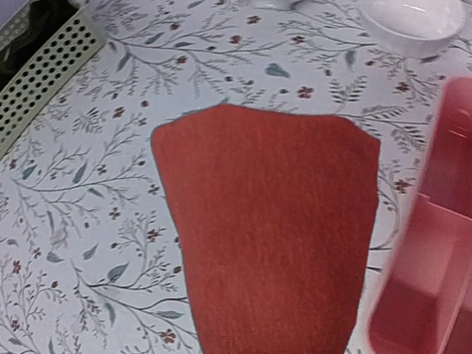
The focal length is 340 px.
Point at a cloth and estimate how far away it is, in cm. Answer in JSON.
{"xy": [271, 191], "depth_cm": 6.3}
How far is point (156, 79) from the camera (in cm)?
40.6
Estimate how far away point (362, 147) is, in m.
0.072
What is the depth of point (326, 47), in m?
0.373
